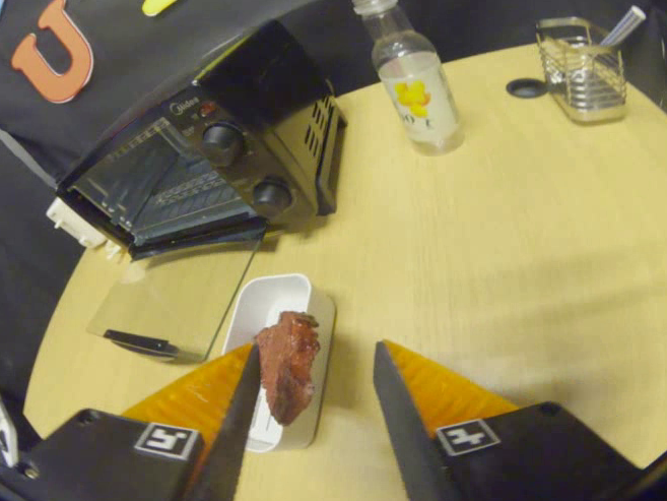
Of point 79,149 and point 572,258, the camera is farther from point 79,149.
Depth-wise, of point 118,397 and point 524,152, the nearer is point 524,152.
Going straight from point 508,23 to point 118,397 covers 90.8 cm.
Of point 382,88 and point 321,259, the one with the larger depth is point 382,88.
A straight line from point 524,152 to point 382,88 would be 29.5 cm long.
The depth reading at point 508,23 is 38.4 cm.
